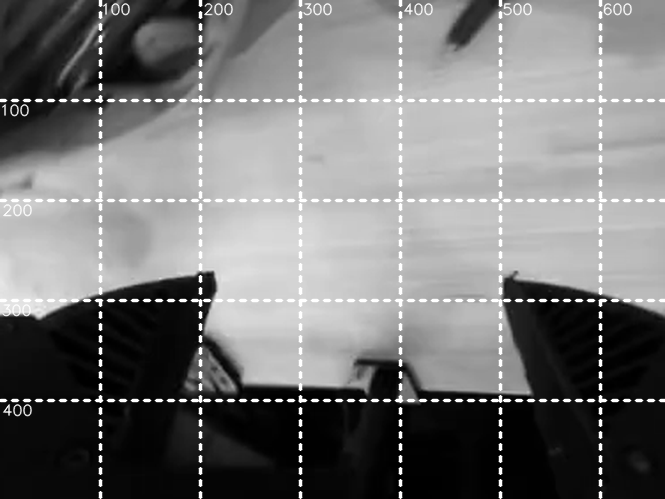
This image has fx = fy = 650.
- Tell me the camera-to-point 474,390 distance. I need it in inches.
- The depth is 20.2 inches.
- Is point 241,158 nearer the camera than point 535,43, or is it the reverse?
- Point 535,43, by the look of it.
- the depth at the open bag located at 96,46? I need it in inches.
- About 13.0 inches.
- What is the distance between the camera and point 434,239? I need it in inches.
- It's roughly 15.9 inches from the lens.
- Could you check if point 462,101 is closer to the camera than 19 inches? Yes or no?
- yes
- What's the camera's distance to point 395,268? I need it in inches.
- 17.1 inches from the camera.
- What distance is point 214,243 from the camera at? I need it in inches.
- Approximately 18.7 inches.
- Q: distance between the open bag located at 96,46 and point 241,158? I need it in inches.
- Best guess: 4.2 inches.
